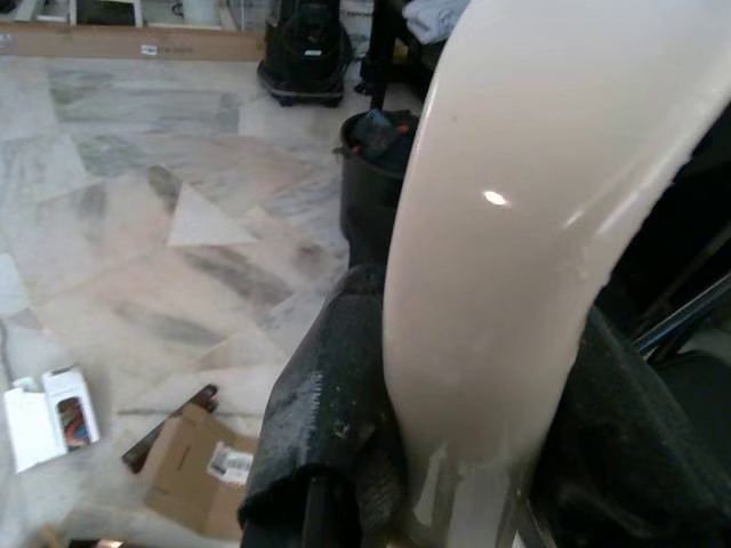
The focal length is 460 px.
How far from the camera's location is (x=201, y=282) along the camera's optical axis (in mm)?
1046

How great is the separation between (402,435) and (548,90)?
58 mm

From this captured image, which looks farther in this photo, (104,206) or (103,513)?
(104,206)

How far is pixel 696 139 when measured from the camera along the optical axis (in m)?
0.08

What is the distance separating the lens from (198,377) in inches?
34.92

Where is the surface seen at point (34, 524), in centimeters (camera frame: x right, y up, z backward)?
(-50.5, -39.0, -71.4)

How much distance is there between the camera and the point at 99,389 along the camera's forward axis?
844 millimetres

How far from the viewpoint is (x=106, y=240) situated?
3.597ft

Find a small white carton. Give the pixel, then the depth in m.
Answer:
(51, 413), 0.756 m

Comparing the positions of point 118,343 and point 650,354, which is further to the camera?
point 118,343

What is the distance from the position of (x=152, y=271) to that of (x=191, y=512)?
0.55m

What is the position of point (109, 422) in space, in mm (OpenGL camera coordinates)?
(-446, -268, -809)

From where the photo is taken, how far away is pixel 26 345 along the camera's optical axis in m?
0.91

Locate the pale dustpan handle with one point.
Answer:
(503,227)

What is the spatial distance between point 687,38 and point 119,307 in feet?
3.49

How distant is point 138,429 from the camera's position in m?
0.81

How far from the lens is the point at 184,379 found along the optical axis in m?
0.88

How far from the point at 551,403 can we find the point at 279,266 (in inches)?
42.54
